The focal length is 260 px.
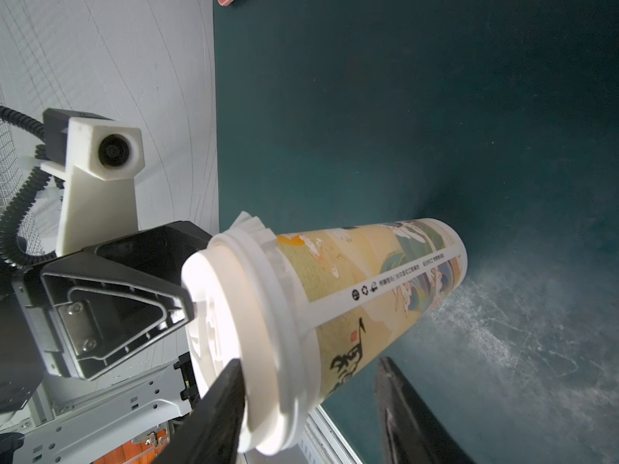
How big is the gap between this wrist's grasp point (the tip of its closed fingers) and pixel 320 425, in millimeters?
361

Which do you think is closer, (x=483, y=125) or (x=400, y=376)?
(x=400, y=376)

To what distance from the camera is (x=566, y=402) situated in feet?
0.55

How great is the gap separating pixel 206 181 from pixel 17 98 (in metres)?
0.33

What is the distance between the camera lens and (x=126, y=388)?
370 millimetres

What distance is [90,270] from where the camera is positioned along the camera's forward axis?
13.3 centimetres

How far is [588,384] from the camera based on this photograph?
160mm

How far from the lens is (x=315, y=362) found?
93 millimetres

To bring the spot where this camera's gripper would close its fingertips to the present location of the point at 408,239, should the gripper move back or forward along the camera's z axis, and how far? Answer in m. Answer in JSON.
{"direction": "forward", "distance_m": 0.065}

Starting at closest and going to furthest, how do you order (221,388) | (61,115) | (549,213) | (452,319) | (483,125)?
(221,388), (61,115), (549,213), (483,125), (452,319)

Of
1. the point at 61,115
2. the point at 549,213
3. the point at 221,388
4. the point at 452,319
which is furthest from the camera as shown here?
the point at 452,319

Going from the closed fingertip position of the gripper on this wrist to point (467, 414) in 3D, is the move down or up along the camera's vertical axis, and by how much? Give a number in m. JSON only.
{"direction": "down", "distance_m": 0.088}

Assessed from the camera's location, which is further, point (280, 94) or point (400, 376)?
point (280, 94)

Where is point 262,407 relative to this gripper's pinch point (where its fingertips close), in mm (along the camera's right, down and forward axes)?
(-13, 5, -9)

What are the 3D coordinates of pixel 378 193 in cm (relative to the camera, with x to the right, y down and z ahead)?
(6.8, -3.5, 25.6)

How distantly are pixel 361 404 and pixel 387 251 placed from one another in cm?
24.7

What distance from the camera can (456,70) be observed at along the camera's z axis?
7.63 inches

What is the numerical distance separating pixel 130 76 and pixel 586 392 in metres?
0.70

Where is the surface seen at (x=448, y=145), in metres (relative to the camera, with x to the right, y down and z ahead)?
(0.107, -0.062, 0.204)

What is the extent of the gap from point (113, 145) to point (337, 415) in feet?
1.23

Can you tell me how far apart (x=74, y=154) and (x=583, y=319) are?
0.30 m

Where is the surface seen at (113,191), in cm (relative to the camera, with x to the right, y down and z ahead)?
(-12.2, -2.3, 15.8)

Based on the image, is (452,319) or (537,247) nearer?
(537,247)

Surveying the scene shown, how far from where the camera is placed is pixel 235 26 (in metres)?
0.44

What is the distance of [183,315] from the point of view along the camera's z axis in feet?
0.41

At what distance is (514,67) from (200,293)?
22.5 cm

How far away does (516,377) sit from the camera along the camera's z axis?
187 millimetres
